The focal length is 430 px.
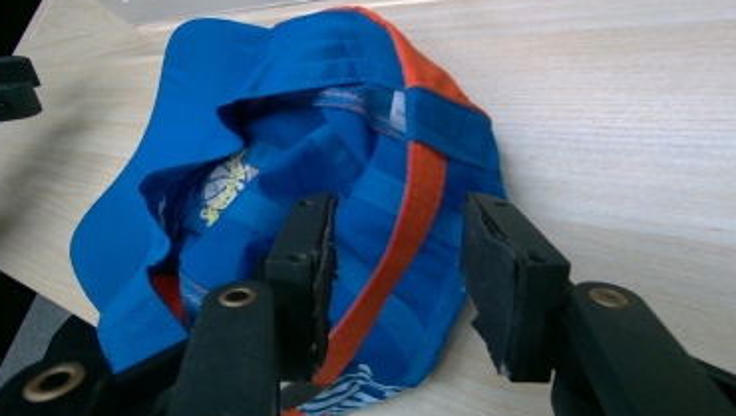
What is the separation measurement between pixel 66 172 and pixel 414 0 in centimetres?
29.7

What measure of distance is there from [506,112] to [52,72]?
449 mm

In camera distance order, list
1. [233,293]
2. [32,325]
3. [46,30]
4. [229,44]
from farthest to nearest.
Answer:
[32,325]
[46,30]
[229,44]
[233,293]

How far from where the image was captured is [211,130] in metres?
0.24

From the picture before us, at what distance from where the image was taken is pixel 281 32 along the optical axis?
7.97 inches

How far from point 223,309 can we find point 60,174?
356 mm

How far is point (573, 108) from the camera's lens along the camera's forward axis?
165 millimetres

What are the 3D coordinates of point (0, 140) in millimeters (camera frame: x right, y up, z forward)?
(-365, 67, 419)

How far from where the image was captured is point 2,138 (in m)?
0.42

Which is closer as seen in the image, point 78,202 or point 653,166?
point 653,166

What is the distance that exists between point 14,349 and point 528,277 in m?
1.56

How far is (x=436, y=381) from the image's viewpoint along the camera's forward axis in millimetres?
157

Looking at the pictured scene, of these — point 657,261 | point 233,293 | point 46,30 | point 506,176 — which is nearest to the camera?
point 233,293

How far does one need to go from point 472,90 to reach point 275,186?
0.10 m

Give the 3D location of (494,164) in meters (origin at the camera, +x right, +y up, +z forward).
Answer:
(0.040, 0.014, 0.139)

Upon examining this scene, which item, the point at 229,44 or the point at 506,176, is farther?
the point at 229,44

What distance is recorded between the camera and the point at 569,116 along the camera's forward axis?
16.5cm

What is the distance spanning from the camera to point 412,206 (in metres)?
0.12

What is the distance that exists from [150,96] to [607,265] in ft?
1.03

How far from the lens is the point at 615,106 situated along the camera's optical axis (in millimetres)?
158

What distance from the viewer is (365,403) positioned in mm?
157

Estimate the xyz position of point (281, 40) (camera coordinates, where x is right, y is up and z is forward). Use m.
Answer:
(-0.041, 0.079, 0.201)

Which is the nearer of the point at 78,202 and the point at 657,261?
the point at 657,261
